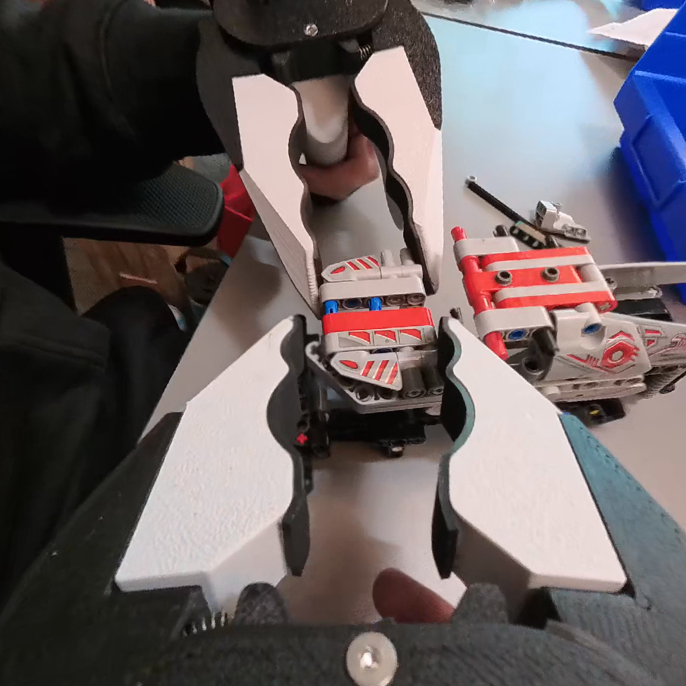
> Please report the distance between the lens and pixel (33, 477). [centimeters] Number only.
21
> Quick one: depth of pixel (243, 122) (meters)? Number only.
0.18
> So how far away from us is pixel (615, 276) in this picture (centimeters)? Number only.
16
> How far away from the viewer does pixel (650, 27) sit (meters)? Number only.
0.44
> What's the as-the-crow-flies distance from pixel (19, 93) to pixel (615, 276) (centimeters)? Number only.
34
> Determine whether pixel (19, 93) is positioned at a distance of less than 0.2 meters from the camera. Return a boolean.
false
